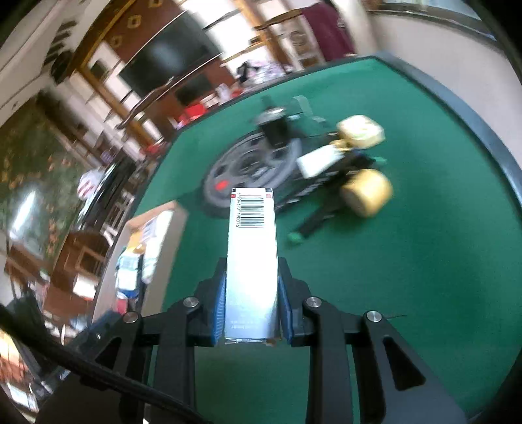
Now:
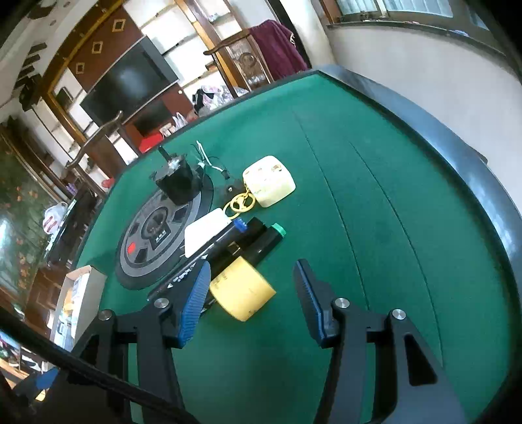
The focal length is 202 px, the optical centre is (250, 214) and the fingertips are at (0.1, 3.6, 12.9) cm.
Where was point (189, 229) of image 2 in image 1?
[302, 159]
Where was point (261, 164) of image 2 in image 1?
[353, 119]
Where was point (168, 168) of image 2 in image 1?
[269, 115]
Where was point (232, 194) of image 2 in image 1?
[333, 138]
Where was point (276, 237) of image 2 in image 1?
[381, 165]
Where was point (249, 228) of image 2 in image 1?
[361, 157]
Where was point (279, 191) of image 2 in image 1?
[374, 138]
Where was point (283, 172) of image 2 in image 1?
[376, 126]
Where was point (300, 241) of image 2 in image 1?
[395, 171]
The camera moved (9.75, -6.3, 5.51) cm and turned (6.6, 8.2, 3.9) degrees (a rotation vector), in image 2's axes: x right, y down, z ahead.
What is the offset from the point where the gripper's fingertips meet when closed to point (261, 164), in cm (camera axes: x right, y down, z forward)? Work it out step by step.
Match in image 1: (353, 119)
Lens distortion: too large to triangulate
Estimated depth ≈ 23.4 cm
Right of the camera ≈ 1.3 cm
Down from the camera ≈ -6.0 cm
Offset = (right, down, depth) − fingertips = (1.3, -6.0, 23.4) − (0.1, 3.6, 12.9) = (1.2, -9.6, 10.5) cm
If I closed now, would that point be between the fingertips? no
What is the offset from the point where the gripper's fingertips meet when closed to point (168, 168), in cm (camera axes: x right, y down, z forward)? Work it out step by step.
Match in image 1: (269, 115)
Lens distortion: too large to triangulate
Estimated depth ≈ 27.1 cm
Right of the camera ≈ -12.0 cm
Down from the camera ≈ -6.7 cm
Offset = (right, down, depth) − fingertips = (-12.0, -6.7, 27.1) − (0.1, 3.6, 12.9) = (-12.1, -10.3, 14.2) cm
If I closed now, would that point be between the fingertips? no
